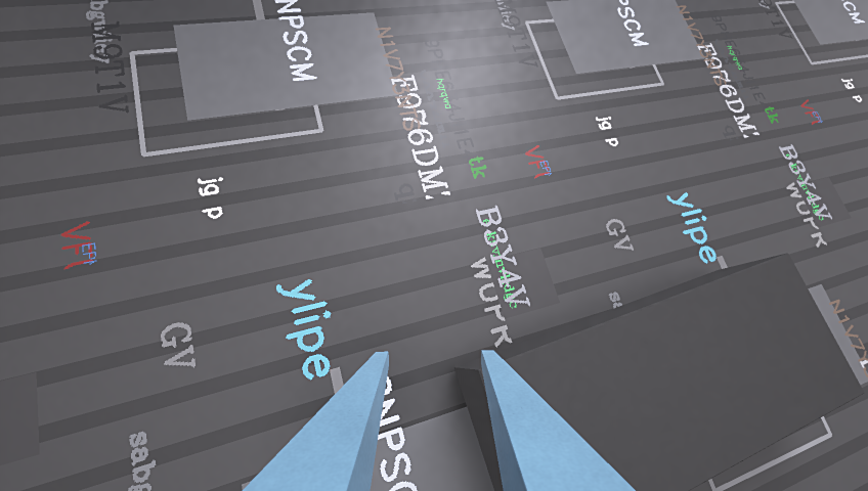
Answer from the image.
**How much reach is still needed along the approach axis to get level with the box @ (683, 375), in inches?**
1.8 in

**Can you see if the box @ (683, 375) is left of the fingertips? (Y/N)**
N

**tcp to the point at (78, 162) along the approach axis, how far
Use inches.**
3.6 in

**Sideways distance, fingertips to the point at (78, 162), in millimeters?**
182 mm to the left

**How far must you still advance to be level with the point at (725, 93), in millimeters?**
208 mm

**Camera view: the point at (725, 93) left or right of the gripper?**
right

